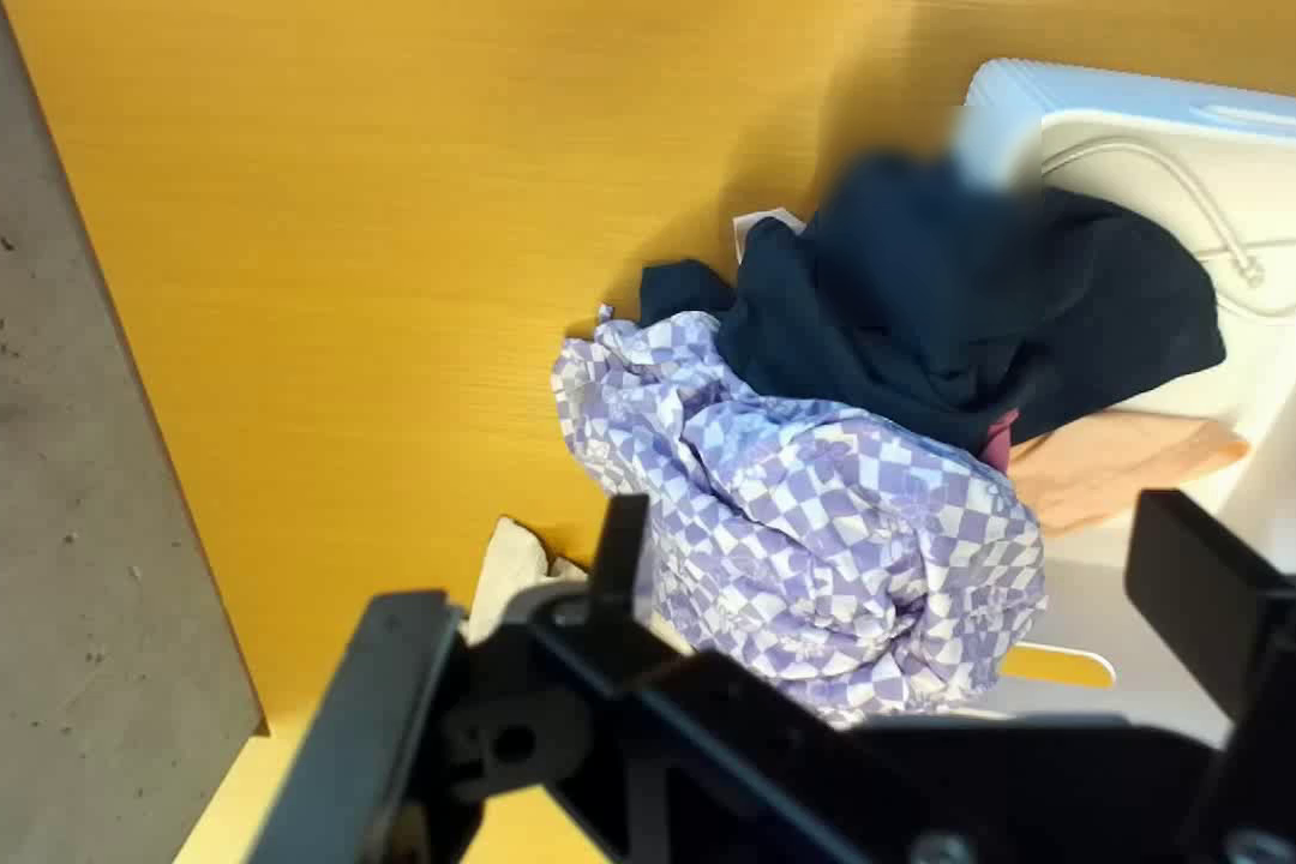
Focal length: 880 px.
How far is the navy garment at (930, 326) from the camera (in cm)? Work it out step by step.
True span ≈ 12.2 cm
Opposite edges: (906, 426), (966, 186)
Span in pixels = sqrt((966 - 906)^2 + (426 - 186)^2) = 247 px
Depth = focal length * true span / span in pixels = 880 * 12.2 / 247 = 43.5 cm
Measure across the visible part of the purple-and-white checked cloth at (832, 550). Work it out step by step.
True span ≈ 34.4 cm
Opposite edges: (557, 405), (1010, 645)
Span in pixels = sqrt((1010 - 557)^2 + (645 - 405)^2) = 513 px
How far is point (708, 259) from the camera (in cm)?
58.7
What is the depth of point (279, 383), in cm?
67.0
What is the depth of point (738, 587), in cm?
48.8
